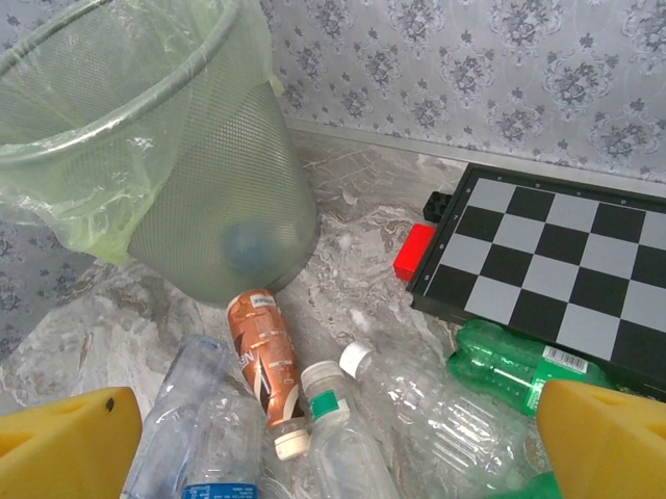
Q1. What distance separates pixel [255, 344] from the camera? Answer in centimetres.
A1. 39.8

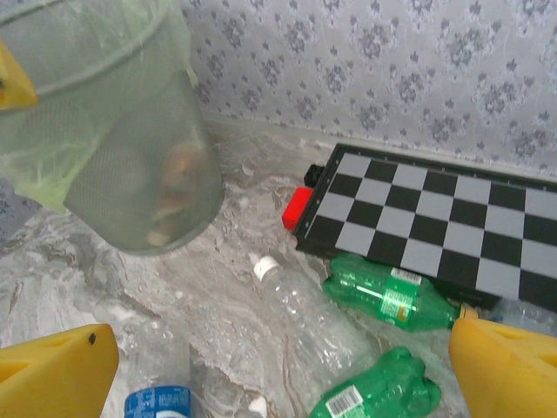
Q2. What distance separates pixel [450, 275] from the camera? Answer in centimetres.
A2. 37.4

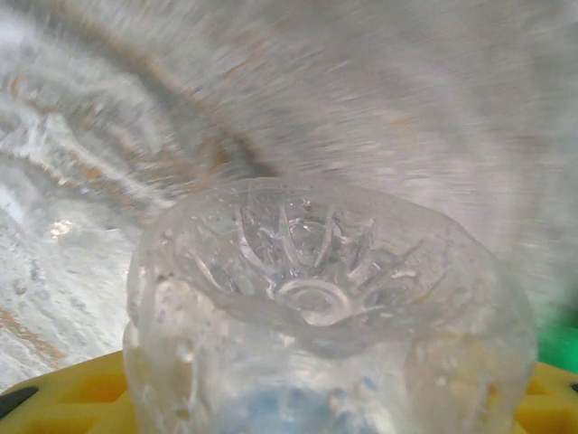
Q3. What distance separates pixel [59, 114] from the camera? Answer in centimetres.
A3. 13.1

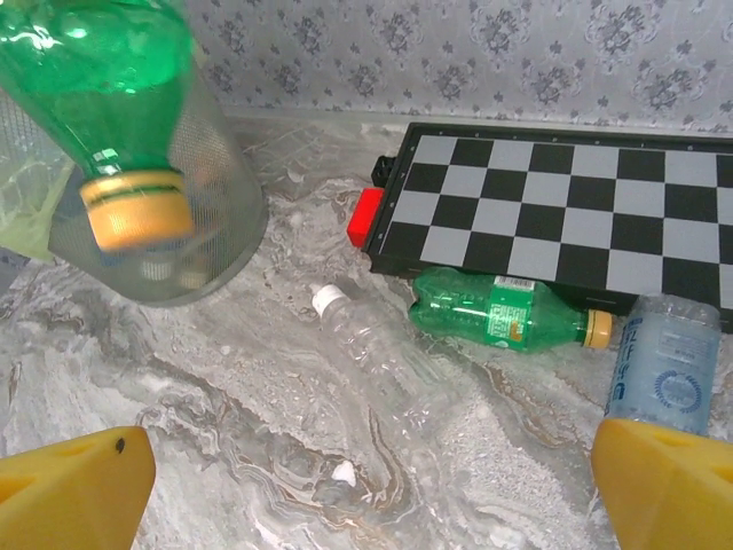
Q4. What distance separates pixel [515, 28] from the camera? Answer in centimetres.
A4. 46.3

